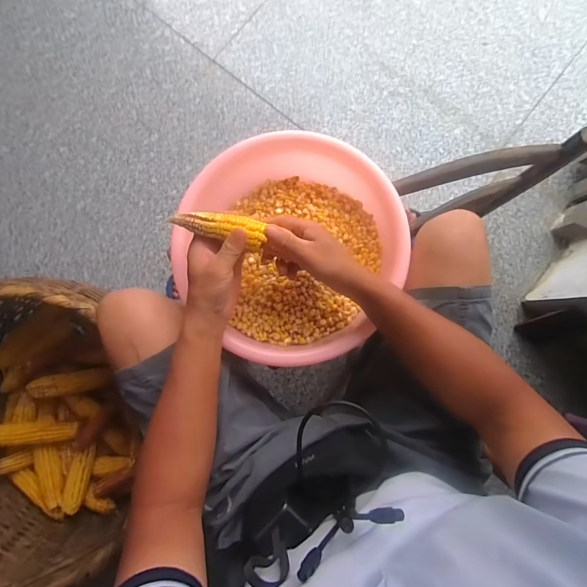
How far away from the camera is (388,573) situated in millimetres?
283

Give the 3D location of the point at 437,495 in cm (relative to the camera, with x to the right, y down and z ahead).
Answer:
(14.4, 20.1, 36.1)

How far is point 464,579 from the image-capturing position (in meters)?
0.263

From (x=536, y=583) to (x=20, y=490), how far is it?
953 millimetres

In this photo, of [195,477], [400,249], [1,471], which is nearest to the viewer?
[195,477]

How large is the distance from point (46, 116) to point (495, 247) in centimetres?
126.6

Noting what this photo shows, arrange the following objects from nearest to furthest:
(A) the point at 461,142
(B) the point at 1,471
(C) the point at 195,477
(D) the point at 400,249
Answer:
(C) the point at 195,477
(D) the point at 400,249
(B) the point at 1,471
(A) the point at 461,142

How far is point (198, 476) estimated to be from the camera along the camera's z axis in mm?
405

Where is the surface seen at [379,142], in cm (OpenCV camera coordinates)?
(22.8, -40.2, 96.3)

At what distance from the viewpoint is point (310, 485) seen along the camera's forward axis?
430 millimetres

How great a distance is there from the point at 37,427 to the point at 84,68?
938 millimetres

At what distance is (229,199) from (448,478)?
19.21 inches

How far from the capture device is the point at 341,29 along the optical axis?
0.999 meters

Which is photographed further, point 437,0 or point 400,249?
point 437,0

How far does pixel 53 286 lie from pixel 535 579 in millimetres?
703

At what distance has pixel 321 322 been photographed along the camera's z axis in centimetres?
53.6

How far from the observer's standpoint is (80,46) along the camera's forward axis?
1008mm

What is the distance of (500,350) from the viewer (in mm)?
927

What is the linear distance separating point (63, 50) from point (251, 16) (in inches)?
20.92

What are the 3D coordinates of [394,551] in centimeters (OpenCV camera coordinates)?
(8.3, 21.4, 29.9)

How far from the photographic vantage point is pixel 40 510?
75.8cm

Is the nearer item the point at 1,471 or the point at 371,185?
the point at 371,185
